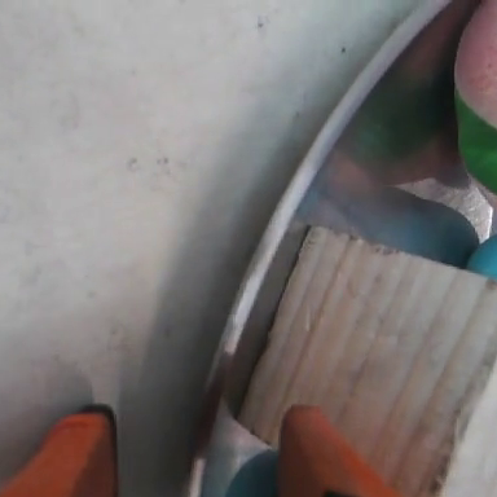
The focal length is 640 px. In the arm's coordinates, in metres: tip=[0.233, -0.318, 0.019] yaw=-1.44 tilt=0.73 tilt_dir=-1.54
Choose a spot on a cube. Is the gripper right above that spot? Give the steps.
Cube: pixel (405, 369)
Spot straight below the gripper: (190, 441)
Error right in the picture ≈ 0.035 m
Error up in the picture ≈ 0.013 m
Picture right, in the arm's axes = (cos(yaw), sin(yaw)) = (cos(-1.44), sin(-1.44)) = (0.130, -0.991)
Picture up, in the arm's axes = (-sin(yaw), cos(yaw)) = (0.991, 0.130)
Move = error right × picture right + error up × picture up = 0.035 × (0.130, -0.991) + 0.013 × (0.991, 0.130) = (0.017, -0.033) m
New position = tip + move = (0.233, -0.318) + (0.017, -0.033) = (0.250, -0.351) m
Length of the move = √(0.017² + (-0.033)²) = 0.037 m
Lined up (within 0.02 m)? 0.037 ≥ 0.02, so no
